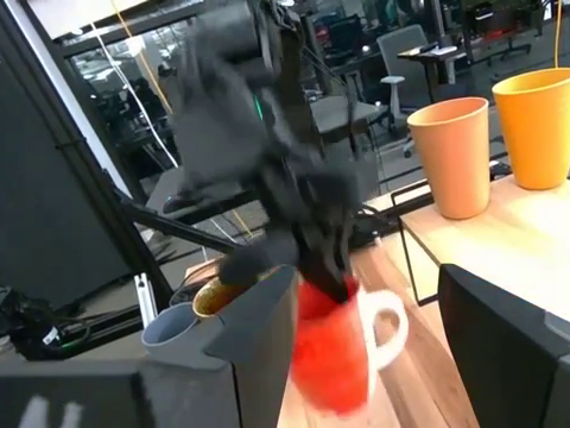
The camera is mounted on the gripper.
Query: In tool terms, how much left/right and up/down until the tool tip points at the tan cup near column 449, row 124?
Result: Right by 103 millimeters and up by 3 millimeters
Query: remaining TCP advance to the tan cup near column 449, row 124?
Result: 306 millimeters
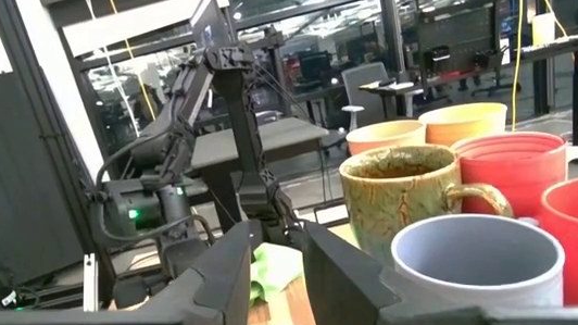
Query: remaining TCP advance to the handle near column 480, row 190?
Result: 144 millimeters
